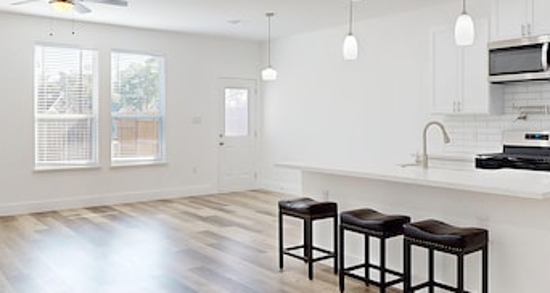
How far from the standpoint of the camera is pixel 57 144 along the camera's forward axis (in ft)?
25.0

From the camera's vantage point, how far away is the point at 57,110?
759 centimetres

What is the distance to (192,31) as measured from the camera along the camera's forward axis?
330 inches

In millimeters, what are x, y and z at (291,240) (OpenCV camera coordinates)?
(176, 965, 5446)

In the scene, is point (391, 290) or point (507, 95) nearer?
point (391, 290)

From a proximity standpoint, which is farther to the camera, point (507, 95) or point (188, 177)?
point (188, 177)

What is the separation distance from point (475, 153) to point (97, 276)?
4153 millimetres

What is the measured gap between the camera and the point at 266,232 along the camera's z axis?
5955 mm

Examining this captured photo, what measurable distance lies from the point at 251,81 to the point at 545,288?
707 cm

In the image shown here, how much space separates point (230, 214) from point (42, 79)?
3230 mm

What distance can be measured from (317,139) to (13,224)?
4434 millimetres

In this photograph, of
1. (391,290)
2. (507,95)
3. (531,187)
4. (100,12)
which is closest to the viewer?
(531,187)

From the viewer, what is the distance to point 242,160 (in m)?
9.44

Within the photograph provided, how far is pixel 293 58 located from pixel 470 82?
3.73 meters

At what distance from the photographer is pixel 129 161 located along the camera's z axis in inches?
324

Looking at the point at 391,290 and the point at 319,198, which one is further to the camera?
the point at 319,198

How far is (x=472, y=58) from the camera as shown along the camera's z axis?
571cm

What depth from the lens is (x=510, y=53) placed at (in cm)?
525

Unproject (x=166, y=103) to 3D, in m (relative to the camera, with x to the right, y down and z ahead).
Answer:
(-1.73, -0.69, 8.54)

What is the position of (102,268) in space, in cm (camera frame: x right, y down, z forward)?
(-149, 105, 462)

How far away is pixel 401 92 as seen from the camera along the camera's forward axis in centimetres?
698

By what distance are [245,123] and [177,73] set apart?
1593 mm

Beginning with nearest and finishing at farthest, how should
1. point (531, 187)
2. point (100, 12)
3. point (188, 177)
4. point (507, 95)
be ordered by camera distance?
1. point (531, 187)
2. point (507, 95)
3. point (100, 12)
4. point (188, 177)
